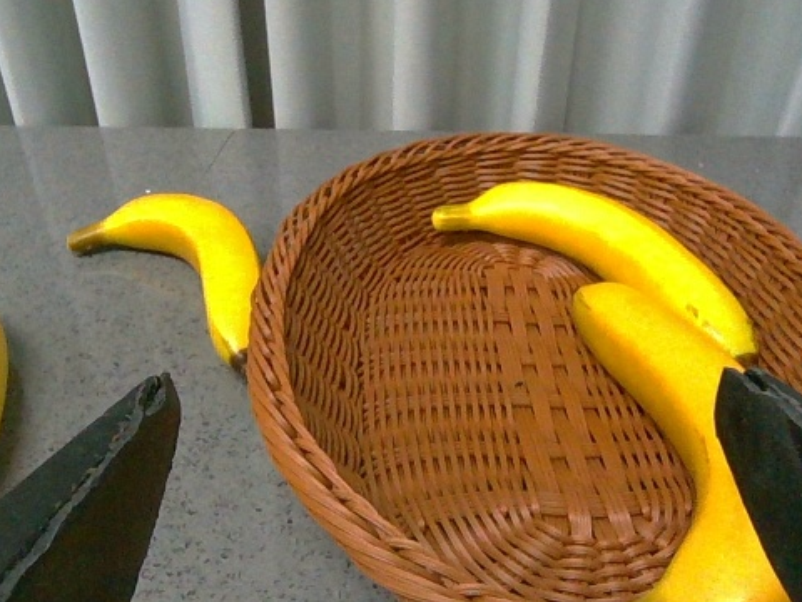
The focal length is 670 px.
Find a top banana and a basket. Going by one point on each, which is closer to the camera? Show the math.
Top banana: pixel (578, 223), depth ≈ 38.6 cm
Basket: pixel (441, 422), depth ≈ 29.5 cm
Compare the depths: 29.5 < 38.6
Closer: basket
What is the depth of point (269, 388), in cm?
23.6
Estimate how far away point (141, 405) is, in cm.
9.0
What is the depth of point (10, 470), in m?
0.286
